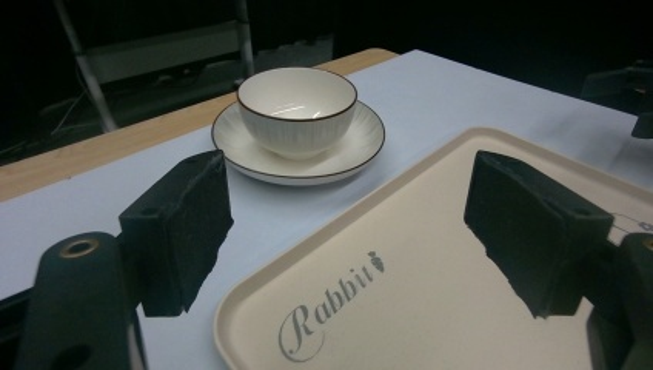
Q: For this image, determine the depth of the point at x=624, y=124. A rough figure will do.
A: 45 centimetres
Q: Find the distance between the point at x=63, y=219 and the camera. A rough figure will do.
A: 28 centimetres
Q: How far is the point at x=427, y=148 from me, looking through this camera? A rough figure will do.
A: 39 centimetres
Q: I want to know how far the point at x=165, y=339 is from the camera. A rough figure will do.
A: 21 centimetres
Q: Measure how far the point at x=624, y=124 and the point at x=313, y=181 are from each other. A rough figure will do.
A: 45 centimetres
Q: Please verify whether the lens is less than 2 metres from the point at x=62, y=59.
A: yes
